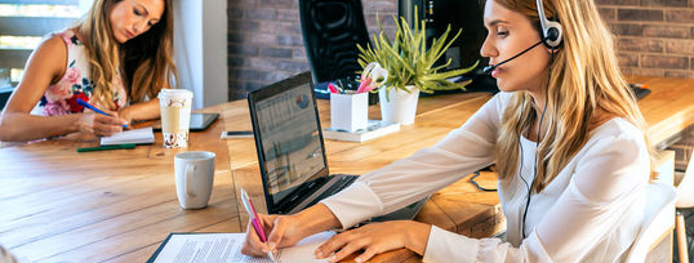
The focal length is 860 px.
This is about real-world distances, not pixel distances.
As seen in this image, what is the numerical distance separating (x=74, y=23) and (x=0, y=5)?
1.58 metres

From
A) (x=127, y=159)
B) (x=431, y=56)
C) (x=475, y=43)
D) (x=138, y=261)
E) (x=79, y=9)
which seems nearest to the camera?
(x=138, y=261)

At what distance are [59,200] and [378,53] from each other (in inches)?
42.9

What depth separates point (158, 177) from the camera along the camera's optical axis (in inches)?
80.1

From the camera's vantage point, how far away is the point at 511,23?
166cm

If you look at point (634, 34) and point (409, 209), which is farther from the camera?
point (634, 34)

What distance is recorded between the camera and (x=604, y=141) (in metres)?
1.48

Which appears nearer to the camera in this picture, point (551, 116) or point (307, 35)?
point (551, 116)

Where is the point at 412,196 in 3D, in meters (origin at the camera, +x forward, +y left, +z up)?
(1.75, -0.13, -0.13)

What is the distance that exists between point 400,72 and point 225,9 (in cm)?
247

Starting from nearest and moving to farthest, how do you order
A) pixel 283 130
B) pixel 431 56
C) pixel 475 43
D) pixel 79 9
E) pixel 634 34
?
1. pixel 283 130
2. pixel 431 56
3. pixel 475 43
4. pixel 634 34
5. pixel 79 9

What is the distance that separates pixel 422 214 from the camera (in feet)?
5.65

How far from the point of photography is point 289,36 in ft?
15.5

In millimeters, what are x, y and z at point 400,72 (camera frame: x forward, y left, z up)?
(2622, -163, 178)

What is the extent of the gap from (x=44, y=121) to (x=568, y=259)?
1644mm

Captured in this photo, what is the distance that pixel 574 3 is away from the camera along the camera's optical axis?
5.24 ft

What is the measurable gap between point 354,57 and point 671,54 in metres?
1.40

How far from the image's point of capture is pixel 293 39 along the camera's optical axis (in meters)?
4.70

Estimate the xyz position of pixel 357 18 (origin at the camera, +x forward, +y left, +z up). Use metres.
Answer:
(3.67, -0.05, 0.48)

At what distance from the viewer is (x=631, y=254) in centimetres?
142

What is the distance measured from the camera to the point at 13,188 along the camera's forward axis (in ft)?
6.27

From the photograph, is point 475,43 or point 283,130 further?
point 475,43

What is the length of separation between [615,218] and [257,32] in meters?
3.56
